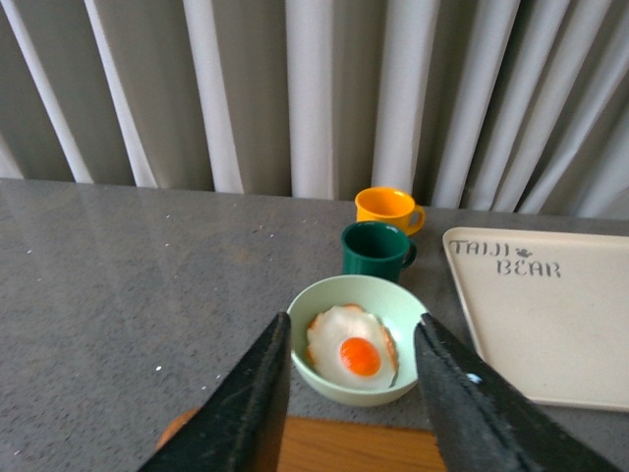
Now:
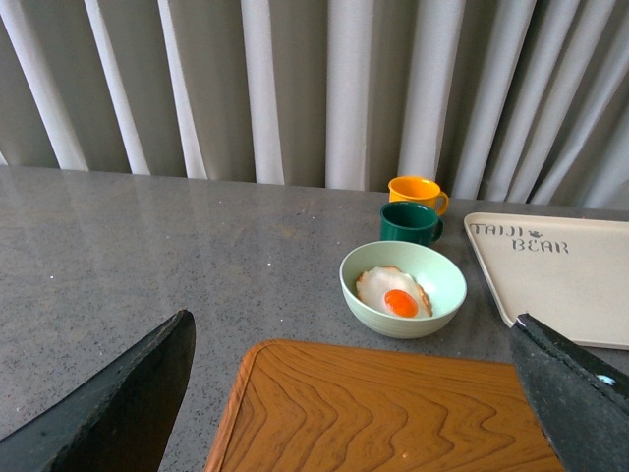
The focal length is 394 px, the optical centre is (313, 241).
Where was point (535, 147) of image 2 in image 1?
[524, 152]
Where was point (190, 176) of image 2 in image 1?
[138, 184]
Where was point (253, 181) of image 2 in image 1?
[209, 189]
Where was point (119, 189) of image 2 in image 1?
[54, 202]
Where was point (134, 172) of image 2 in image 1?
[76, 180]
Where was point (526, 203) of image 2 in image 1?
[514, 212]
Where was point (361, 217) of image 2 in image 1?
[326, 234]
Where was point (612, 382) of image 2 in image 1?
on the gripper
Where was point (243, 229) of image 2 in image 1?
[189, 252]
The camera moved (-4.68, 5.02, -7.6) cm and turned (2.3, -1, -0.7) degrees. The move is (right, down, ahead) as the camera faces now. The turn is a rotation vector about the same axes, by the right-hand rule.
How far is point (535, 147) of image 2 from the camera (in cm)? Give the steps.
In image 1: (524, 152)
Lens distortion: small
With the camera's turn undone = (524, 152) rotated by (-2.3, 1, 0.7) degrees = (532, 170)
Shift in y = 170 - 147 = 23 px
Pixels from centre = 170 - 241 = -71 px
Depth = (focal length × move down - pixels from centre × move ahead) / shift = (394 × 5.02 - (-71) × (-7.6)) / 23 = (1977.88 - 539.6) / 23 = 1438.28 / 23 = 62.5 cm
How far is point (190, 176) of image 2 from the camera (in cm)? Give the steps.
In image 1: (138, 184)
Lens distortion: small
With the camera's turn undone = (138, 184) rotated by (-2.3, 1, 0.7) degrees = (148, 198)
Shift in x = 148 - 190 = -42 px
Pixels from centre = 148 - 313 = -165 px
Depth = (focal length × move right - pixels from centre × move ahead) / shift = (394 × (-4.68) - (-165) × (-7.6)) / (-42) = (-1843.92 - 1254) / (-42) = -3097.92 / (-42) = 73.8 cm
